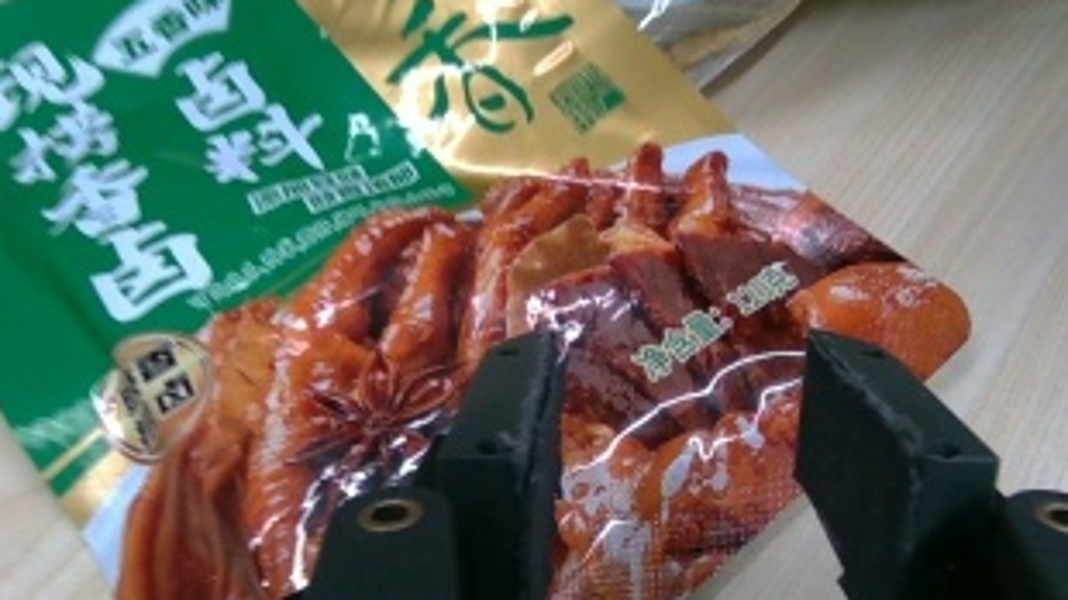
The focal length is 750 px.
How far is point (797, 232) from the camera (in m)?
0.17
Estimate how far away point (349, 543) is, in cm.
6.6
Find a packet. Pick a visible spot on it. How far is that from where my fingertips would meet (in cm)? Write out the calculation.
Where the fingertips would meet: at (680, 394), depth ≈ 11.4 cm
Packet: at (298, 160), depth ≈ 17.6 cm
Ahead = object depth − fingertip depth = 17.6 − 11.4 = 6.2 cm
Right of the fingertips ≈ -8.5 cm
Down from the fingertips ≈ -5.1 cm
Total distance = √(ahead² + right² + down²) = √(6.2² + (-8.5)² + (-5.1)²) = 11.7 cm
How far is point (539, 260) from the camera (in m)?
0.16
